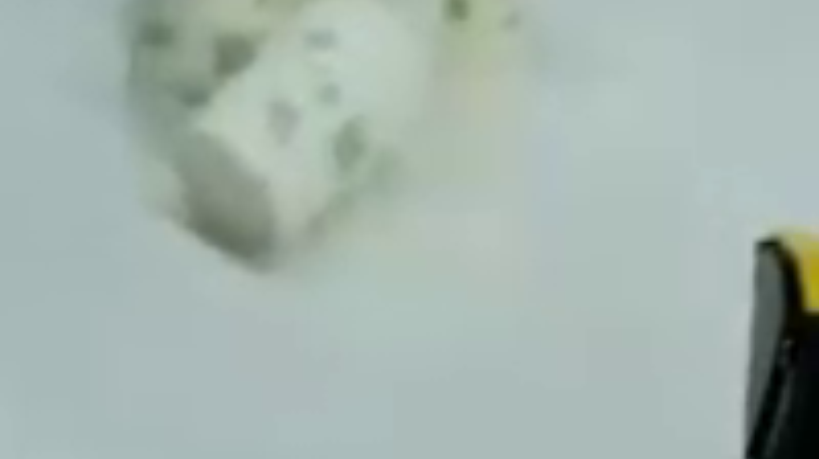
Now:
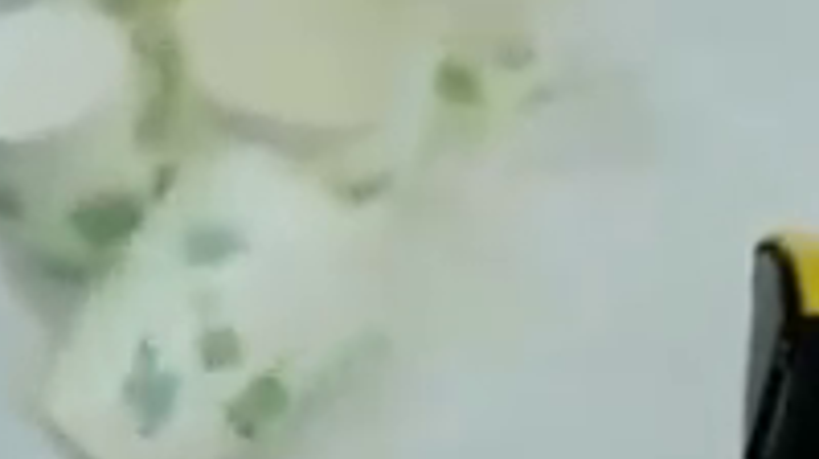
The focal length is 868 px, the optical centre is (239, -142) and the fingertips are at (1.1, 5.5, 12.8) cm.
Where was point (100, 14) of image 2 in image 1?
out of view
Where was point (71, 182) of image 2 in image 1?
[211, 16]
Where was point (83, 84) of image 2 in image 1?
out of view
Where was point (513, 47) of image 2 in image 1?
out of view
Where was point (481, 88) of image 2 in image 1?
[470, 6]
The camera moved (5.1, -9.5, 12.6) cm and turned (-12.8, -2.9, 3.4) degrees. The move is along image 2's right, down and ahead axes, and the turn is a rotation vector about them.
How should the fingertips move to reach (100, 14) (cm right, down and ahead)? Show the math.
In image 1: out of view, so can't triangulate
Depth by eye ≈ 23.6 cm
Right of the camera = (x - centre x) × depth / focal length = (100 - 239) × 23.6 / 868 = -3.8 cm
Down from the camera = (y - centre y) × depth / focal length = (14 - (-142)) × 23.6 / 868 = 4.2 cm
Offset = (right, down, depth) - fingertips = (-3.8, 4.2, 23.6) - (1.1, 5.5, 12.8) = (-4.9, -1.3, 10.8) cm
Would closing now pinch that exact spot? no
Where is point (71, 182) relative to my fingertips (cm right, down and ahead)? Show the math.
In image 1: (211, 16)
Lens distortion: significant, but it mostly cancels in the depth
Without the rotation = (211, 16) rotated by (12.8, 2.9, -3.4) degrees = (259, -180)
Disparity in y = -180 - 182 = -362 px
Pixels from centre = -180 - (-142) = -38 px
Depth = (focal length × move down - pixels from centre × move ahead) / disparity = (868 × (-9.5) - (-38) × 12.6) / (-362) = (-8246 - (-478.8)) / (-362) = -7767.2 / (-362) = 21.5 cm
Right of the camera ≈ -4.4 cm
Down from the camera ≈ 8.6 cm
Offset = (right, down, depth) - fingertips = (-4.4, 8.6, 21.5) - (1.1, 5.5, 12.8) = (-5.5, 3.1, 8.7) cm
Would closing now pinch that exact spot? no
